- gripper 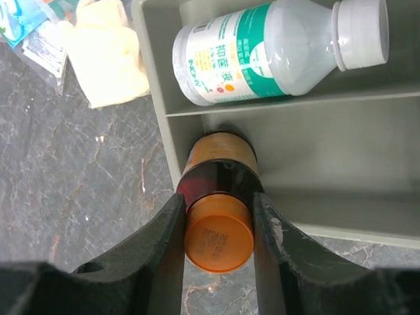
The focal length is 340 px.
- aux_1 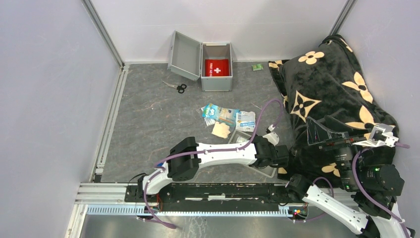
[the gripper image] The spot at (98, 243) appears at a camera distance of 0.373 meters.
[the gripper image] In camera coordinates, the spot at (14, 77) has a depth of 0.352 meters.
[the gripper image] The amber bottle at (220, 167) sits 0.158 meters from the camera.
